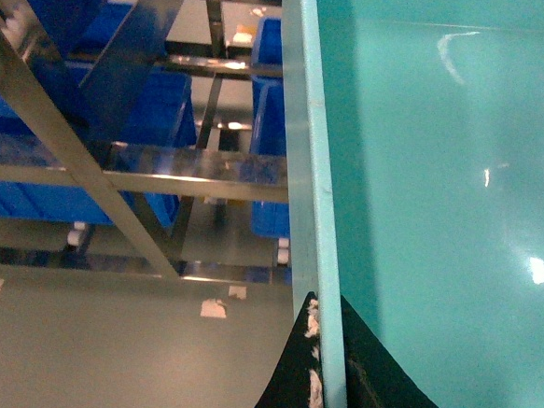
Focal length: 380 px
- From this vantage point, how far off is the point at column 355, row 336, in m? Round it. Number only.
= 0.07
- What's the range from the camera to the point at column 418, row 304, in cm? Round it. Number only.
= 17
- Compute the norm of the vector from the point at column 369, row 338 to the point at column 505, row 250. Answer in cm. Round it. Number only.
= 15
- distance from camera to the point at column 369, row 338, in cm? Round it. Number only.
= 7
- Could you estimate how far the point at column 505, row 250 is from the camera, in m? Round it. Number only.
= 0.19
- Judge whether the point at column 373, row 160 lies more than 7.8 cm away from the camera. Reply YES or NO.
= YES
